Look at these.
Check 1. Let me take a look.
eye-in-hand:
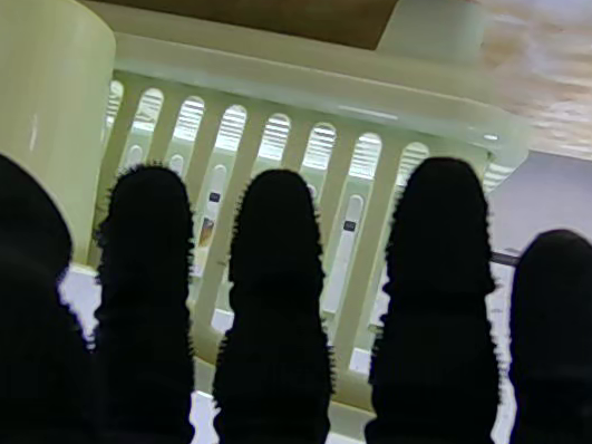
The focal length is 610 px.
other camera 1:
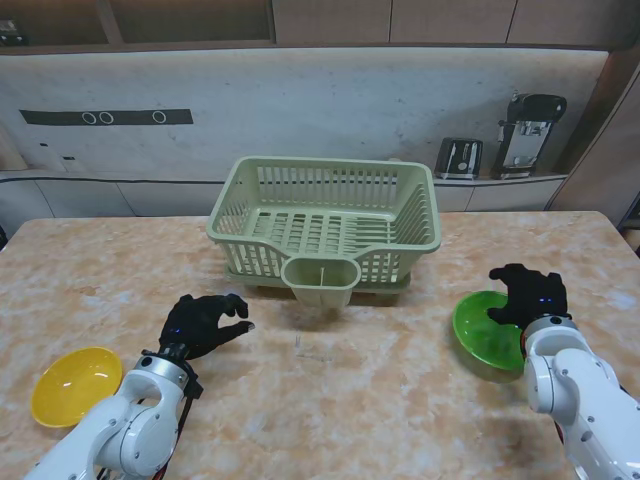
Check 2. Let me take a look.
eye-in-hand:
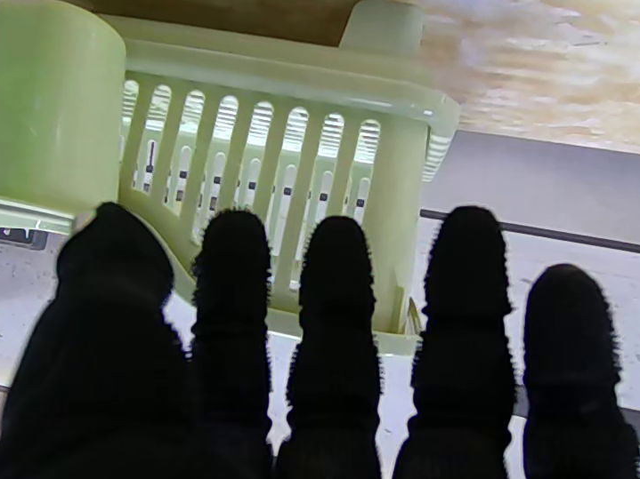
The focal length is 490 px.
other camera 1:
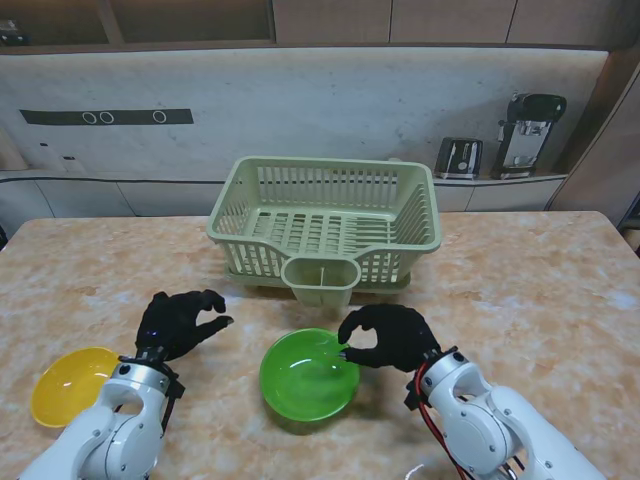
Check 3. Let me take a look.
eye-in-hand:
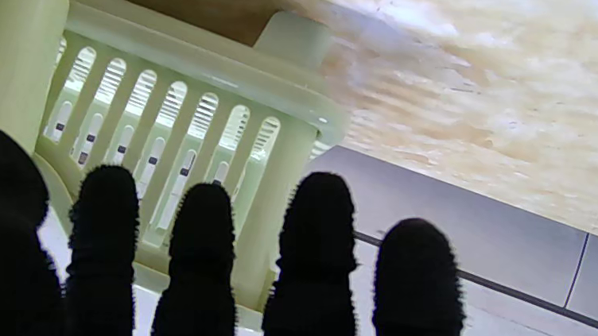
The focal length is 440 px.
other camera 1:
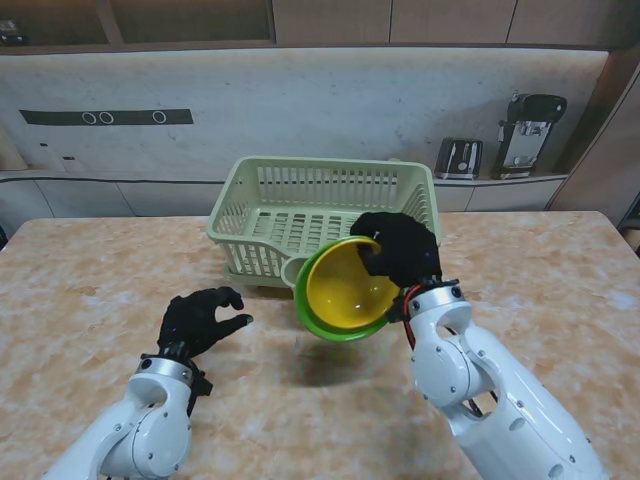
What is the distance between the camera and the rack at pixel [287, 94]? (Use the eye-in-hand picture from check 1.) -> Roughly 26.0 centimetres
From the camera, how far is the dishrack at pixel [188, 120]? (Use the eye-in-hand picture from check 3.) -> Roughly 26.1 centimetres
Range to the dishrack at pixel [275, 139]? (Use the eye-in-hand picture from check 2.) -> Roughly 27.7 centimetres
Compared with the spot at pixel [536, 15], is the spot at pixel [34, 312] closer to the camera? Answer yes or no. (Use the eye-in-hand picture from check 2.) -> No
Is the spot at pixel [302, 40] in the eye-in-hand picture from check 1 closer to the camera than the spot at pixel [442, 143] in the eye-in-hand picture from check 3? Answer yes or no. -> Yes
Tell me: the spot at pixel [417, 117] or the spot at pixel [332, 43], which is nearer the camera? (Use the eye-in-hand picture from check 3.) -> The spot at pixel [332, 43]
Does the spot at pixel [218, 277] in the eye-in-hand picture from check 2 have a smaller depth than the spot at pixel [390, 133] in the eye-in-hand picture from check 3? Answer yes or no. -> Yes
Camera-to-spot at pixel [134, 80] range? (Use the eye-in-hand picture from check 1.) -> Roughly 28.0 centimetres
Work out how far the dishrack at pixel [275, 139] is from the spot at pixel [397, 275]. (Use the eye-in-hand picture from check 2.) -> Roughly 10.1 centimetres
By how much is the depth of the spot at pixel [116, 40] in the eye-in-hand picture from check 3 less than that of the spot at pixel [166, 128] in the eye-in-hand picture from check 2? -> 3.8 centimetres
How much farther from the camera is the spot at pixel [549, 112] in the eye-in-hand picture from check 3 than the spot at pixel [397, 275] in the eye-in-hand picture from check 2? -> 4.8 centimetres
